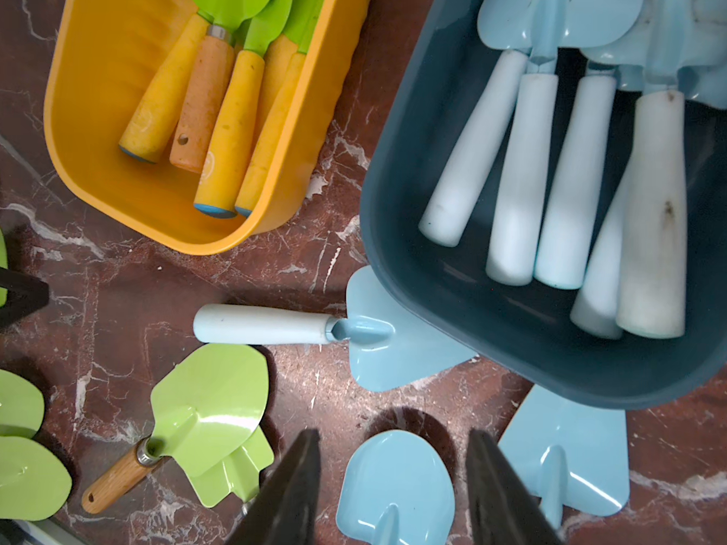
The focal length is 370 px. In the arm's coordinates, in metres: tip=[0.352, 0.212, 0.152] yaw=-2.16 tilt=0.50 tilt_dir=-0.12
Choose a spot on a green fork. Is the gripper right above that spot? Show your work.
Green fork: at (242, 469)
Going straight down, the gripper lands at: (449, 316)
Offset right in the picture ≈ -0.149 m
Offset up in the picture ≈ -0.113 m
Picture right, in the arm's axes = (cos(yaw), sin(yaw)) = (cos(-2.16), sin(-2.16)) = (-0.556, -0.831)
Picture up, in the arm's axes = (-sin(yaw), cos(yaw)) = (0.831, -0.556)
Move = offset right · picture right + offset up · picture up = -0.149 · (-0.556, -0.831) + (-0.113) · (0.831, -0.556) = (-0.011, 0.187) m
New position = tip + move = (0.352, 0.212) + (-0.011, 0.187) = (0.341, 0.399) m
Length of the move = √((-0.011)² + 0.187²) = 0.187 m
Lined up (within 0.02 m)? 0.187 ≥ 0.02, so no
